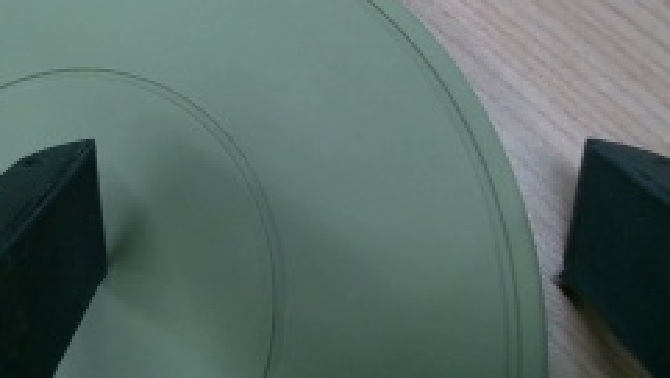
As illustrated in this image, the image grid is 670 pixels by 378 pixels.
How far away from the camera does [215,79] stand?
10.6 cm

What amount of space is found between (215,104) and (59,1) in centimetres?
4.1

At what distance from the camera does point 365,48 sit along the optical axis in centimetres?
10.5

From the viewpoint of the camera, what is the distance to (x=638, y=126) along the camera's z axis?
0.110 metres

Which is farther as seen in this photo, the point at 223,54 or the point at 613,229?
the point at 223,54

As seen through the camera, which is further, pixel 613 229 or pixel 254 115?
pixel 254 115

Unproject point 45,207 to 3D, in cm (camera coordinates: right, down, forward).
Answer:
(-3.5, 0.2, 7.0)

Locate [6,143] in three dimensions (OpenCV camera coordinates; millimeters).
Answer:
(-62, -9, 109)

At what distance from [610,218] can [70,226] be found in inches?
2.77

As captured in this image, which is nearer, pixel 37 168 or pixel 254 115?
pixel 37 168

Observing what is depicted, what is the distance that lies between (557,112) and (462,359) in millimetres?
48

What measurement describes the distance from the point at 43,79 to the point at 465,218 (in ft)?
0.268

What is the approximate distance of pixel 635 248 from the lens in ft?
0.258

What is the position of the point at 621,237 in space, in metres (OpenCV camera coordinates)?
(0.036, 0.006, 0.081)

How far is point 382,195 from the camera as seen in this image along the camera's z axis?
0.326ft

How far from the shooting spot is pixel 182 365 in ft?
0.322

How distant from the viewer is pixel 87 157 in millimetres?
83

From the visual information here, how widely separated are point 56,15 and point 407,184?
75mm

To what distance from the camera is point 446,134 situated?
10.0 centimetres

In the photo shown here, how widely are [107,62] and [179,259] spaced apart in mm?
40

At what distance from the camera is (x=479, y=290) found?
9.6 centimetres
